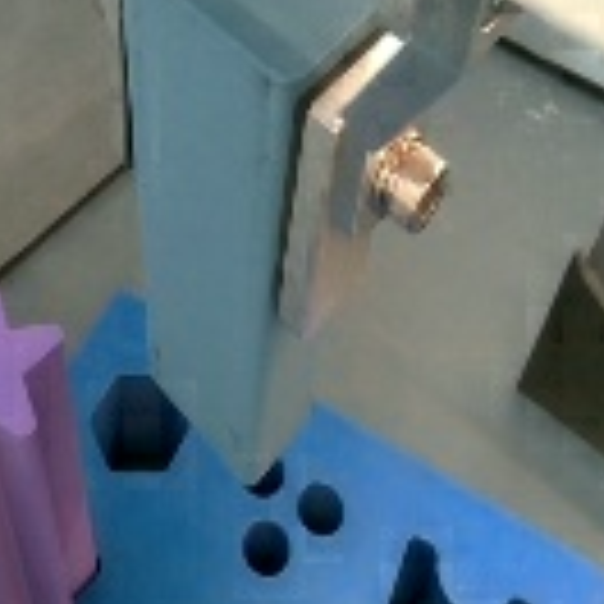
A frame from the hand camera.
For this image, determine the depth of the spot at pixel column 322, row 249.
Approximately 134mm
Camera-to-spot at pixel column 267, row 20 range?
Approximately 123mm
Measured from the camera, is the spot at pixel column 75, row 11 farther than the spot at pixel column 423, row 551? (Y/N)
Y
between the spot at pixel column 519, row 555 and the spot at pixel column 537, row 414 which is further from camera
The spot at pixel column 537, row 414
